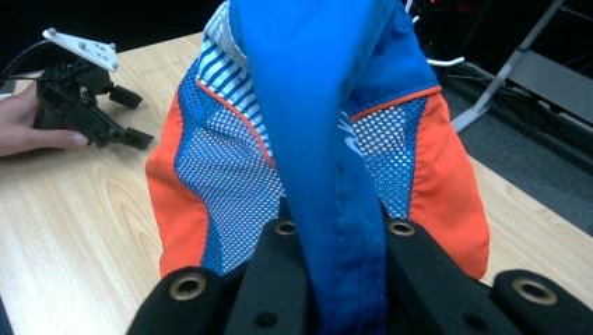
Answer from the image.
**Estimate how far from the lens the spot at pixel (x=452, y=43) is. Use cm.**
Approximately 187 cm.

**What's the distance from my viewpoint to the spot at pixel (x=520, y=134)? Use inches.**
I'd estimate 61 in.

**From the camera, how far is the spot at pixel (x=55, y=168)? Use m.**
It's 0.38 m away.

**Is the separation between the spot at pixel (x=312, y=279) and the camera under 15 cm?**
Yes.

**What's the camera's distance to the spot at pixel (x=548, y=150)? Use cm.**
The camera is 151 cm from the spot at pixel (x=548, y=150).

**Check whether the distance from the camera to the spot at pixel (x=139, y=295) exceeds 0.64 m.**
No.

